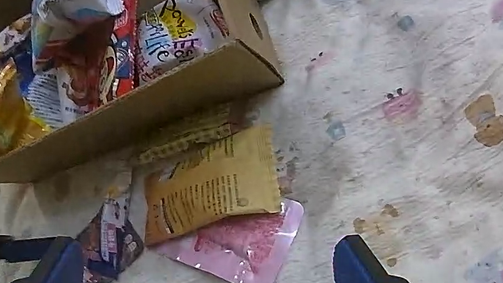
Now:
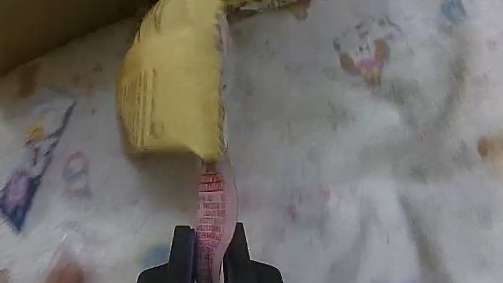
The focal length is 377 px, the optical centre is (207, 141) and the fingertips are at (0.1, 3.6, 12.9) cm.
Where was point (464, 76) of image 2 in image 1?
[344, 179]
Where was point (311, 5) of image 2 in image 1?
[244, 136]
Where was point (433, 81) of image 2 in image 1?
[322, 184]
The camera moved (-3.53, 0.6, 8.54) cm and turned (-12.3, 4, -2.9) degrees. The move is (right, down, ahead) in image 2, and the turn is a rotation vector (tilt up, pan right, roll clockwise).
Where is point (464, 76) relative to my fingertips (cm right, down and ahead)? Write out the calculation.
In image 1: (344, 179)
Lens distortion: too large to triangulate
Depth by eye ≈ 11.5 cm
Right of the camera ≈ 9.5 cm
Down from the camera ≈ -2.4 cm
Offset = (right, down, depth) − fingertips = (9.5, -2.4, 11.5) − (0.1, 3.6, 12.9) = (9.4, -6.0, -1.4) cm
Between the fingers? no
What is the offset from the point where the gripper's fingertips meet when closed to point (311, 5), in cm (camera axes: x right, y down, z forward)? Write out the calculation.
In image 1: (244, 136)
Lens distortion: too large to triangulate
Depth by eye ≈ 15.7 cm
Right of the camera ≈ 4.6 cm
Down from the camera ≈ -6.1 cm
Offset = (right, down, depth) − fingertips = (4.6, -6.1, 15.7) − (0.1, 3.6, 12.9) = (4.5, -9.7, 2.8) cm
Between the fingers? no
